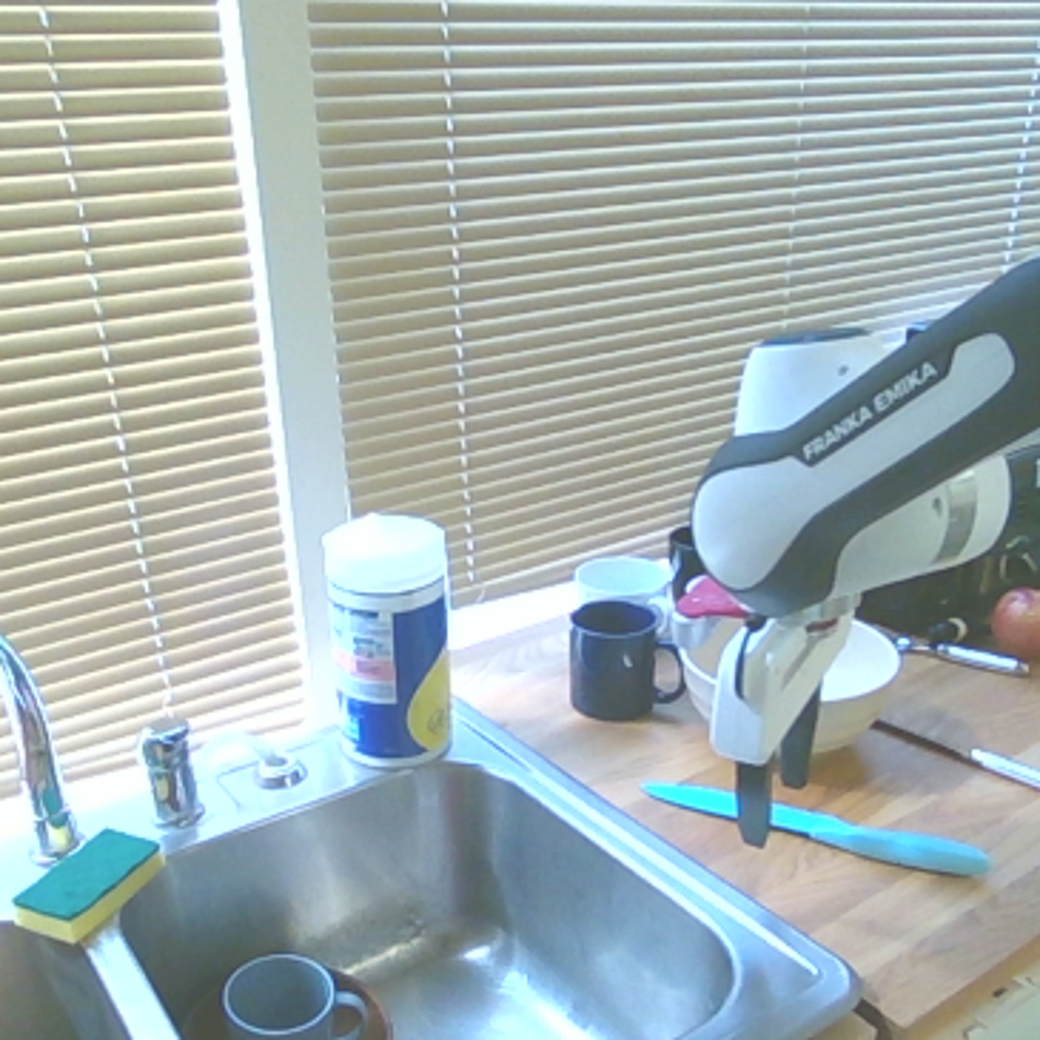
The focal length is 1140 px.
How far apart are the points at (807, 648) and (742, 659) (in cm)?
10.3
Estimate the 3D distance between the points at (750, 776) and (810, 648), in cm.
9.7
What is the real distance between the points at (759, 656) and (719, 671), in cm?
2.6
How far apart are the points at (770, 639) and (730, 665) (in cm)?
4.0
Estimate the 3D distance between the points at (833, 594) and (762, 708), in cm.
11.9
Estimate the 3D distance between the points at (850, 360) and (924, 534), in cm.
11.9
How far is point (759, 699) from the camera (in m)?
0.696
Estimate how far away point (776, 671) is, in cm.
70.3
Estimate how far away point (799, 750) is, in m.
0.849
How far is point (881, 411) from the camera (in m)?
0.512
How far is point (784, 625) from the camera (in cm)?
73.0
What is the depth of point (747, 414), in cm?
69.6
